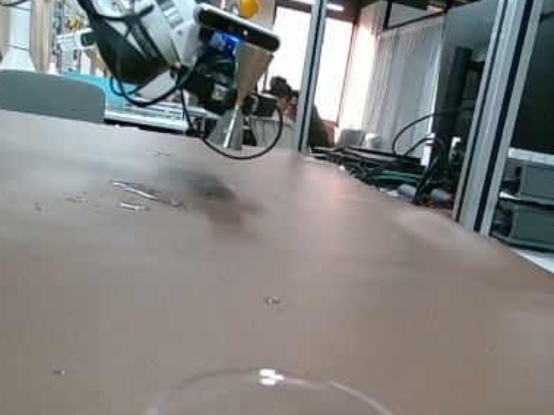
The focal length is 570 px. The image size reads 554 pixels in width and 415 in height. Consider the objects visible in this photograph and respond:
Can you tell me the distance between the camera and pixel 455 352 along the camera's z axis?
0.316 meters

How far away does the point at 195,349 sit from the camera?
275 millimetres

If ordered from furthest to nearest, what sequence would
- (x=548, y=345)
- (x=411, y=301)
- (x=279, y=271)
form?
(x=279, y=271) → (x=411, y=301) → (x=548, y=345)

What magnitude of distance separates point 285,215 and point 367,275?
236 mm

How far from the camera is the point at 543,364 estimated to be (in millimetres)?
315

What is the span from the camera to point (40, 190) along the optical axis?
61.1 cm

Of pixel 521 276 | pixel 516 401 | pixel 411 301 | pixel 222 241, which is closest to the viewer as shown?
pixel 516 401

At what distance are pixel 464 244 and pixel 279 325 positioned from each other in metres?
0.391

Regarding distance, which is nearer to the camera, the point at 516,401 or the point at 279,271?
the point at 516,401

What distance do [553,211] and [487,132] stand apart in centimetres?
18.8

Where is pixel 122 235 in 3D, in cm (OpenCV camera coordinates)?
(-12.6, 2.4, 47.4)

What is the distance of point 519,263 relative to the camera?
1.913ft

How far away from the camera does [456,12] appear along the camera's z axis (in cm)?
141.0

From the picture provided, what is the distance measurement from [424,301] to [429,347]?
0.290ft

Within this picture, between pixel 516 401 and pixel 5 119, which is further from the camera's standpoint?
pixel 5 119

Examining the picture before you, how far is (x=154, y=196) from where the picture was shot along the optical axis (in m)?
0.672

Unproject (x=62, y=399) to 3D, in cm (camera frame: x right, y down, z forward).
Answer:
(-8.2, 7.3, 21.6)

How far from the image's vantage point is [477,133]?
0.705 m

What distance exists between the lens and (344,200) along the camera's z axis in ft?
2.958

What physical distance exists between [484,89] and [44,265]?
55.7 centimetres

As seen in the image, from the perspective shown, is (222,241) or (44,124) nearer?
(222,241)

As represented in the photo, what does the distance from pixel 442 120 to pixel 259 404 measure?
1140mm

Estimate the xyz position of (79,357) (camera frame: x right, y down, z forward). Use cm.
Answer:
(-8.7, 6.6, 25.2)
